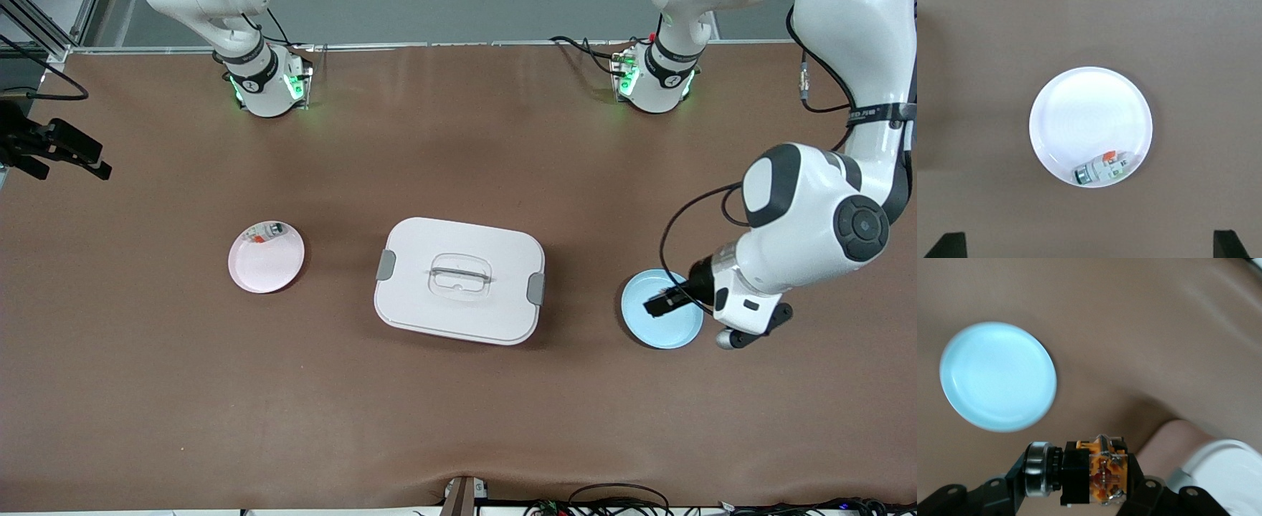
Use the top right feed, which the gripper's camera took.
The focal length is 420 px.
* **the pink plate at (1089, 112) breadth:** 18.4 cm
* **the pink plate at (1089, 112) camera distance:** 63.2 cm
